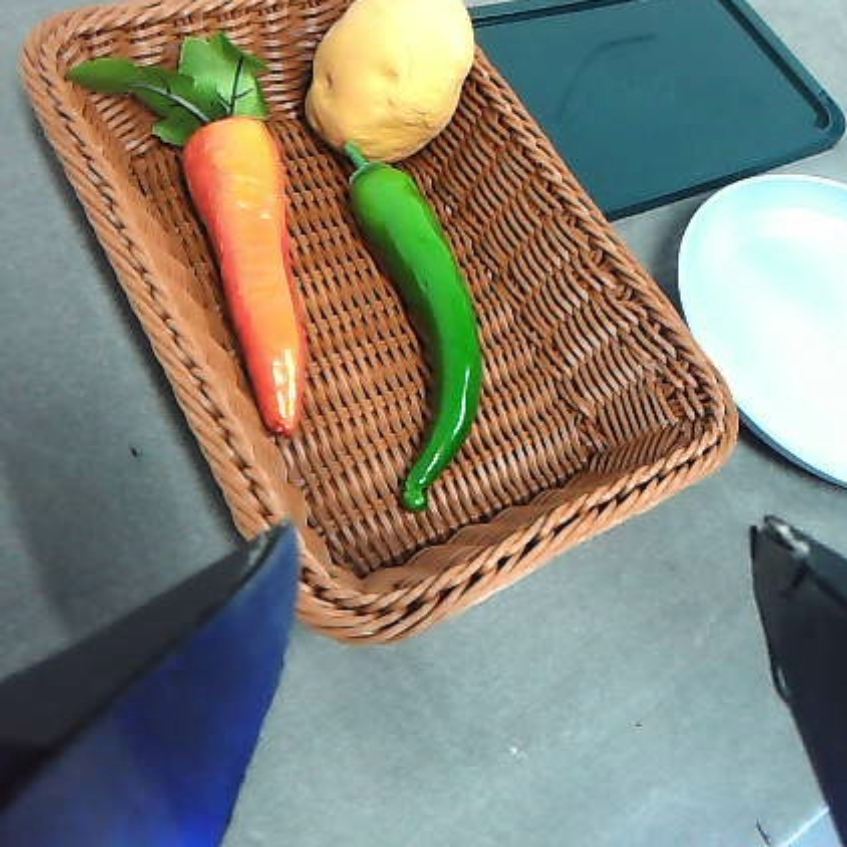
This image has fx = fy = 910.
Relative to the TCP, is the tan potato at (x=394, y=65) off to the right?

No.

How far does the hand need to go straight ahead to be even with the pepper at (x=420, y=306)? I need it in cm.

26.7 centimetres.

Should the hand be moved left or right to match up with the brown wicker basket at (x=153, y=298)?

Left.

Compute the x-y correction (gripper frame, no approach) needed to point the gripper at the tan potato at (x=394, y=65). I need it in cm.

6.0 centimetres left / 5.5 centimetres up.

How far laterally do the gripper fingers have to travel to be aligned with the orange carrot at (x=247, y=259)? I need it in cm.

11.3 centimetres left.

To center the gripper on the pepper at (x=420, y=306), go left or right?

Left.

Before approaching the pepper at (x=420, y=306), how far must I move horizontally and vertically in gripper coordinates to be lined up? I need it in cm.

4.7 centimetres left / 4.1 centimetres down.

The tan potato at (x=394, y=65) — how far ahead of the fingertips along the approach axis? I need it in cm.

31.5 centimetres.

